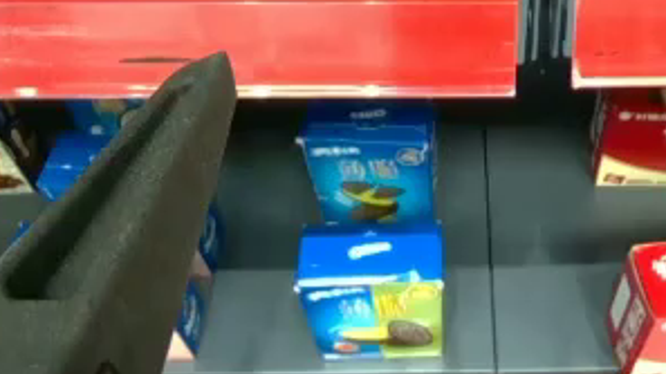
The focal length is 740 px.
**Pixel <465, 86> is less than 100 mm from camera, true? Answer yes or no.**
No

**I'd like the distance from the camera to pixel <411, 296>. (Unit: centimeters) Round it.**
The camera is 49 cm from pixel <411, 296>.

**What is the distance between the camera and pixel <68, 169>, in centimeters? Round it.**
Pixel <68, 169> sits about 55 cm away.

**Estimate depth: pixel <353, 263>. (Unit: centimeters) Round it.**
It's roughly 48 cm from the lens.

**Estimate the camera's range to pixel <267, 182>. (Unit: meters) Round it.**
It's 0.67 m away.

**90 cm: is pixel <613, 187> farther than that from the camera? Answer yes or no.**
No

